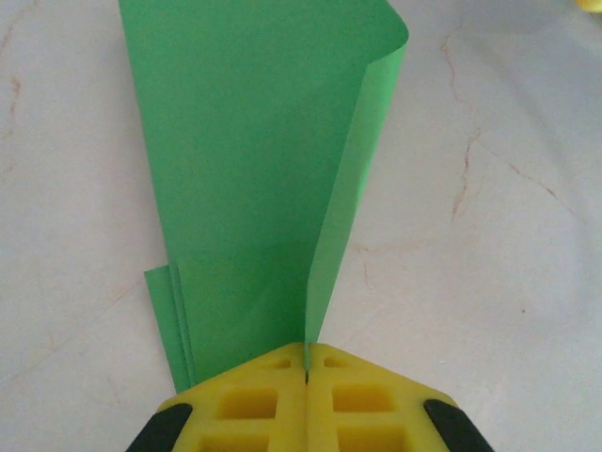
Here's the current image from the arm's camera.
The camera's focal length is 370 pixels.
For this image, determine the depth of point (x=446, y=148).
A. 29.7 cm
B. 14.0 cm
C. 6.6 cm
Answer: B.
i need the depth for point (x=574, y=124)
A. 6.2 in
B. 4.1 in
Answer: A.
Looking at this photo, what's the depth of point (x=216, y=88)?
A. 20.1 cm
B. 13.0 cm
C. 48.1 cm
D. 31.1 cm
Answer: B.
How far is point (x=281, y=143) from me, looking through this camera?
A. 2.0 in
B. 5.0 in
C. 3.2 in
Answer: B.
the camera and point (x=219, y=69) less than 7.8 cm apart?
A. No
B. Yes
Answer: A.
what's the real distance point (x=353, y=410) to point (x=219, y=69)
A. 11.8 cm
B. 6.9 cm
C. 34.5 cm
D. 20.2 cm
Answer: A.
